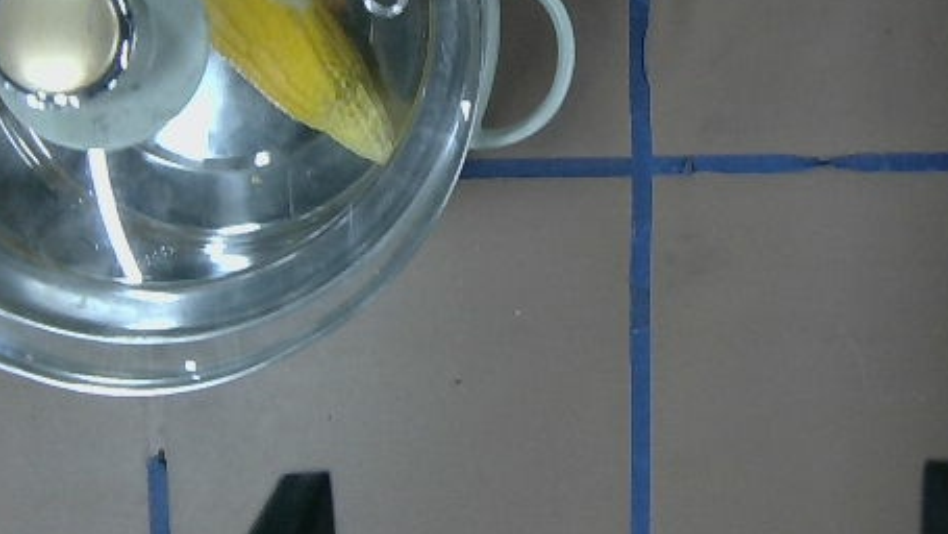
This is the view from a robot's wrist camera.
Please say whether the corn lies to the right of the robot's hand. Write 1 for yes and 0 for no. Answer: 0
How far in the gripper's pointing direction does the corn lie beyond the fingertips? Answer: For the fingertips to be even with the corn, the arm must advance 23.2 cm.
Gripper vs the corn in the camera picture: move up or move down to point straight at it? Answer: In the gripper's camera frame, the direction toward the corn is up.
